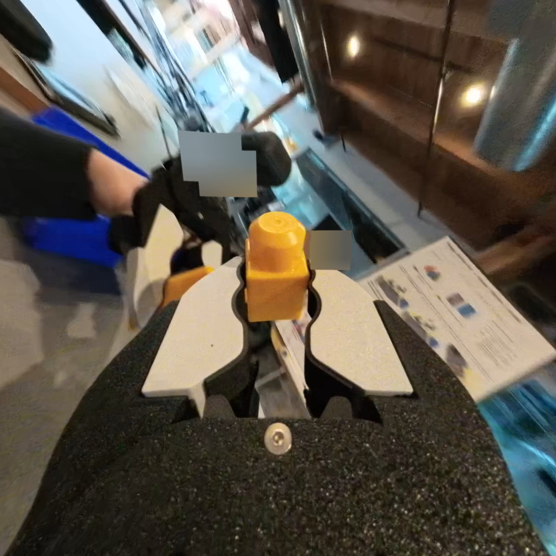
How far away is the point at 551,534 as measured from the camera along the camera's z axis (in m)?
2.703

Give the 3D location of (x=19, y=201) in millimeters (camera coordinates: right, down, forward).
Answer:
(-218, -64, 196)

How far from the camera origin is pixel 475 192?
3.340 meters

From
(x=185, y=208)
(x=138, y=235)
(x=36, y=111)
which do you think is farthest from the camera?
(x=36, y=111)

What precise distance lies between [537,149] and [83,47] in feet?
8.795

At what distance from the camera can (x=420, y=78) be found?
311.6 cm

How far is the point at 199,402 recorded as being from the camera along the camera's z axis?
6.2cm

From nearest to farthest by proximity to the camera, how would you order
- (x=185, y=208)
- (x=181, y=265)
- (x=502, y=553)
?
(x=502, y=553), (x=185, y=208), (x=181, y=265)

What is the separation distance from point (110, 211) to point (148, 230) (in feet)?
0.287

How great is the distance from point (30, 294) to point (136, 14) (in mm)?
4478

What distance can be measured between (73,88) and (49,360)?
28.19 inches

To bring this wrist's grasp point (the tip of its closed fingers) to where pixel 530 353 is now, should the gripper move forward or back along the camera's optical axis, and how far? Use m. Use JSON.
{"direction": "forward", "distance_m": 0.278}

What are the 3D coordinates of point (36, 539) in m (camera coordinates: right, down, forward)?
(-0.041, 0.044, 0.039)

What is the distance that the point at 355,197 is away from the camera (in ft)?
15.808

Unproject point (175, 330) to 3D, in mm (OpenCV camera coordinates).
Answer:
(-35, 18, 79)

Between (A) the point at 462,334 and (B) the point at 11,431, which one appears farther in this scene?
(A) the point at 462,334

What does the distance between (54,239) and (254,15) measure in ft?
22.850

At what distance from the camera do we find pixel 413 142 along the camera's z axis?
12.841 ft

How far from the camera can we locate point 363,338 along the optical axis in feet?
0.249

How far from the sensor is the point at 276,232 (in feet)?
0.330

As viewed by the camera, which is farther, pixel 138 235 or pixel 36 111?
pixel 36 111

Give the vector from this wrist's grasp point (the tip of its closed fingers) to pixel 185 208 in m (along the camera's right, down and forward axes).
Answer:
(-0.077, -0.048, 0.052)

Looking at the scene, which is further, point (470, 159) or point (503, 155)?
point (470, 159)

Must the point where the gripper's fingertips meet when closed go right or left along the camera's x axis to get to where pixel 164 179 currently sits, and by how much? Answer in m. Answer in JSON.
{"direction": "left", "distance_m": 0.091}

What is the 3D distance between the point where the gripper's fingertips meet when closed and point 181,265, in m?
0.120

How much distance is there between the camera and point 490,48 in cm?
220.4

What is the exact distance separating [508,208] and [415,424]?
13.983 feet
